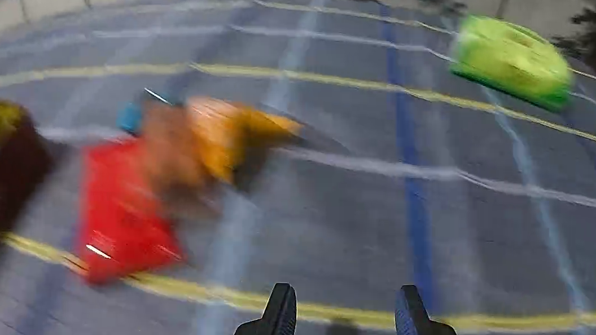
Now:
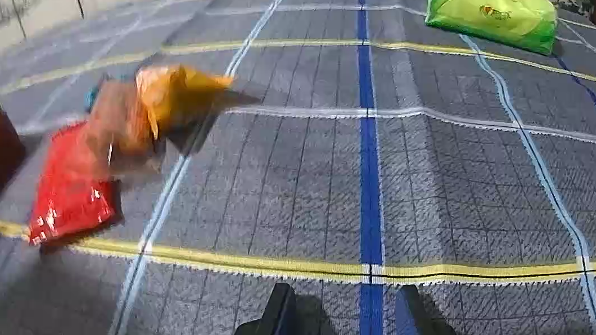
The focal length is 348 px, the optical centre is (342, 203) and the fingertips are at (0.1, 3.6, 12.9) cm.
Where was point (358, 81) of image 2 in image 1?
[397, 132]
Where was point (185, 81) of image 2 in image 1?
[250, 123]
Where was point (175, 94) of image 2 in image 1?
[245, 139]
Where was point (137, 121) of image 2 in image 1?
[194, 157]
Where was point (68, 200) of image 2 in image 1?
[123, 234]
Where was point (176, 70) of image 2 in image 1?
[242, 111]
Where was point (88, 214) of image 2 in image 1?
[148, 252]
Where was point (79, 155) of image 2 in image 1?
[132, 186]
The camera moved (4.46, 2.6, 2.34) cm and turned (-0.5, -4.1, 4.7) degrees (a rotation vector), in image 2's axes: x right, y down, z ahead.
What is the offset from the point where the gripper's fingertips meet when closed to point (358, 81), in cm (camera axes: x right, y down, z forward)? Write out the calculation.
Same point in image 1: (397, 132)
Lens distortion: small
Without the rotation = (397, 132) rotated by (0.5, 4.1, -4.7) degrees = (417, 122)
Disparity in x = 417 - 358 = 59 px
Pixels from centre = 417 - 342 = 75 px
Depth = (focal length · move right - pixels from centre · move ahead) / disparity = (348 · 4.46 - 75 · 2.34) / 59 = (1552.08 - 175.5) / 59 = 1376.58 / 59 = 23.3 cm
Right of the camera ≈ 1.1 cm
Down from the camera ≈ -8.5 cm
From the fingertips = (right, down, depth) - fingertips = (1.1, -8.5, 23.3) - (0.1, 3.6, 12.9) = (1.0, -12.1, 10.4) cm
Between the fingers? no
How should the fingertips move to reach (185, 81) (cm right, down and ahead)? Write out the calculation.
Same point in image 1: (250, 123)
Lens distortion: too large to triangulate
Estimated depth ≈ 18.3 cm
Right of the camera ≈ -9.4 cm
Down from the camera ≈ -7.3 cm
From the fingertips = (right, down, depth) - fingertips = (-9.4, -7.3, 18.3) - (0.1, 3.6, 12.9) = (-9.5, -10.9, 5.4) cm
Between the fingers? no
